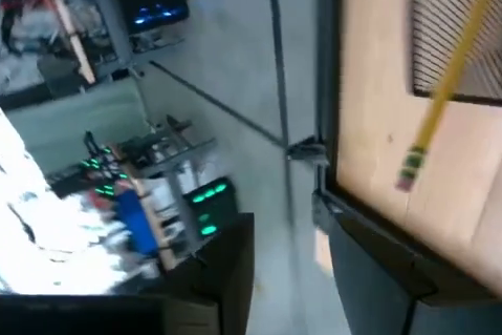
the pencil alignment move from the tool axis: Right by 60 millimeters, then up by 10 millimeters.
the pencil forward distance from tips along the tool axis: 48 millimeters.
